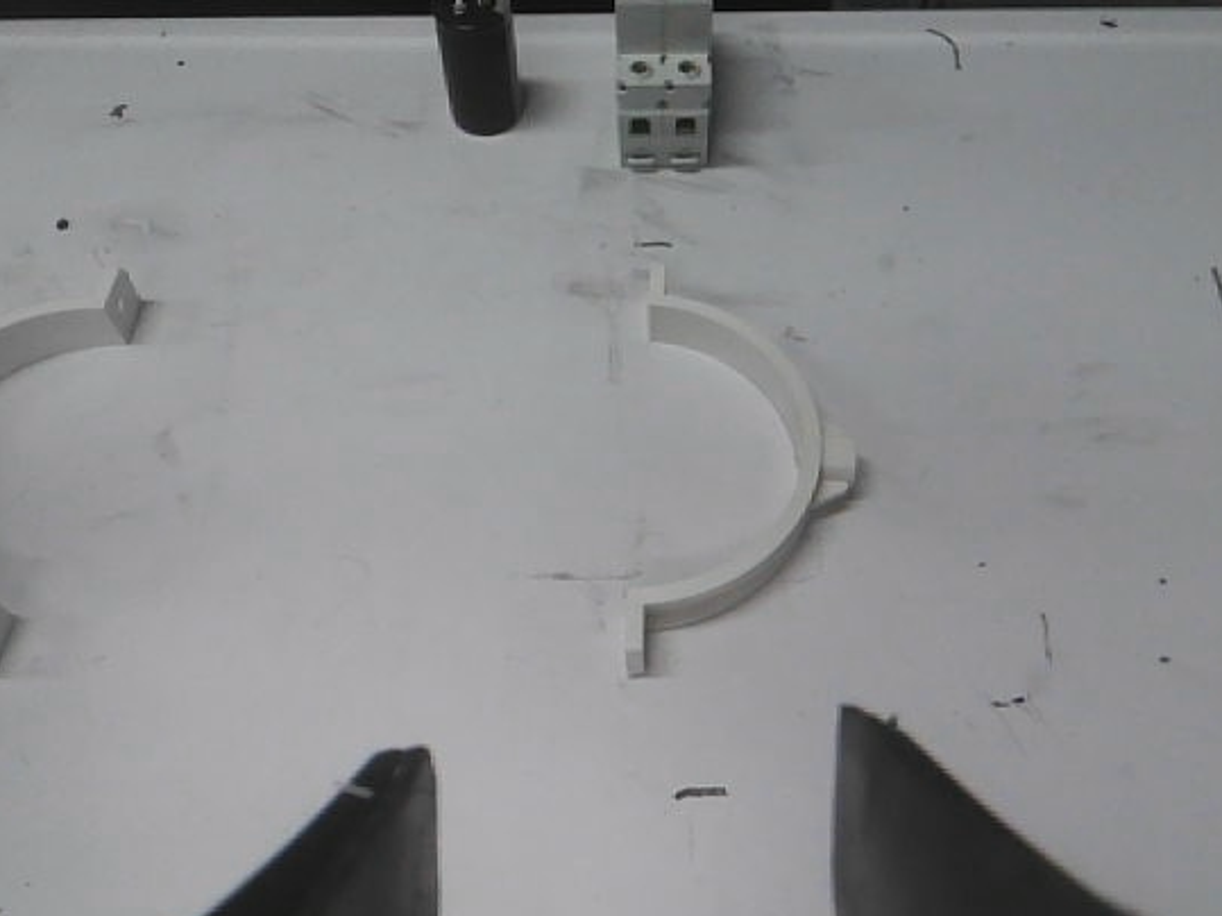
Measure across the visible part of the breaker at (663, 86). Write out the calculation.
Physical size ≈ 3.5 cm
Edges: (617, 86), (710, 86)
Apparent size = 710 - 617 = 93 px
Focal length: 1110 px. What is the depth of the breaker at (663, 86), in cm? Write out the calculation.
Distance from the camera = focal length · physical size / apparent size = 1110 · 3.5 / 93 = 41.8 cm
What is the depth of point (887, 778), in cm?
10.0
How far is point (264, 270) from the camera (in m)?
0.431
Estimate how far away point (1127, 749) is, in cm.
33.1
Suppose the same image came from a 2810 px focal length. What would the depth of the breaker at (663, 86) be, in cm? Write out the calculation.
Distance from the camera = focal length · physical size / apparent size = 2810 · 3.5 / 93 = 105.8 cm
